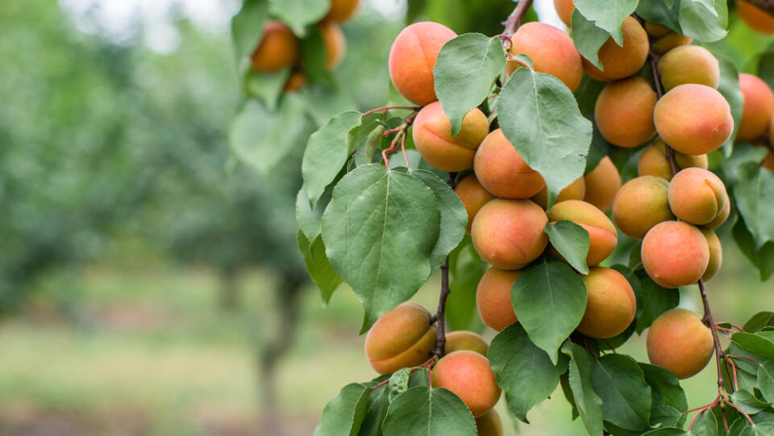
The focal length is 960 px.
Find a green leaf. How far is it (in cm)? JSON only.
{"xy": [380, 235], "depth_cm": 52.5}
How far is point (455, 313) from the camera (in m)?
0.770
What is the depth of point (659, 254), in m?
0.560
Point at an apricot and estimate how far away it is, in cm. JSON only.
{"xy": [417, 60], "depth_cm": 58.4}
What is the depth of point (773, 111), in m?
0.741
